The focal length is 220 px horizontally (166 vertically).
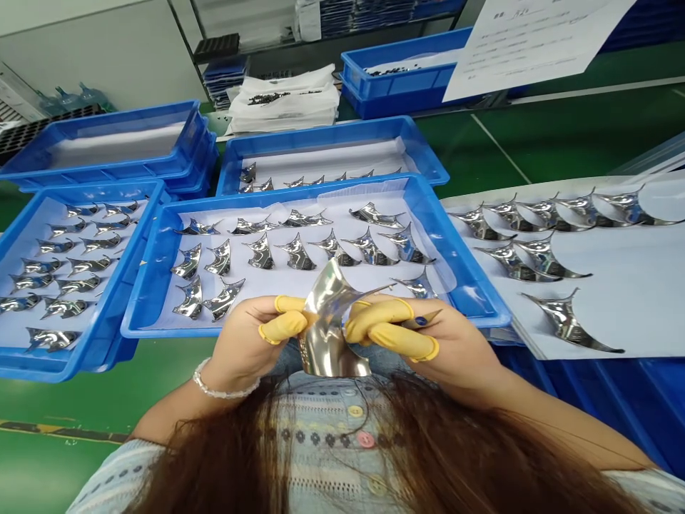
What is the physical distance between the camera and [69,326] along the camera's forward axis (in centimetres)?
31.0

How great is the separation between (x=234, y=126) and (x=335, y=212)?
645mm

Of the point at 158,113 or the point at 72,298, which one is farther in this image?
the point at 158,113

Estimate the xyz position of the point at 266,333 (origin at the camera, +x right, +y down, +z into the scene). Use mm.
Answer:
(-54, 74, 154)

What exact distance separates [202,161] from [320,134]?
385mm

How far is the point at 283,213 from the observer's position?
49.7cm

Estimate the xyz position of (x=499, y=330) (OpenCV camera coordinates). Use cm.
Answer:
(25.3, 16.6, 48.8)

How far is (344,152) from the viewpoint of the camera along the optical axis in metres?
0.752

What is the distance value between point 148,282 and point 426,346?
0.437m

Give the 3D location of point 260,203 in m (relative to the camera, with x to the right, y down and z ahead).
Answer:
(-0.197, -0.178, 0.520)

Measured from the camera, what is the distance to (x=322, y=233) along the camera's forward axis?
470 millimetres

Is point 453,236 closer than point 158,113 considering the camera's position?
Yes

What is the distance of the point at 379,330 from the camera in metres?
0.152

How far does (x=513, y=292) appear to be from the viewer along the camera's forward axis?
1.574 ft

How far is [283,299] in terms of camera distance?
0.569 ft

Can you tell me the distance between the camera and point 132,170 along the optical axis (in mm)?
434

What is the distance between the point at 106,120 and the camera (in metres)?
0.529

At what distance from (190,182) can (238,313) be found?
0.587 metres

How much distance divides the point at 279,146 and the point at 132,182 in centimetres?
47.6

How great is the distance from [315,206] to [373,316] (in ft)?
1.327
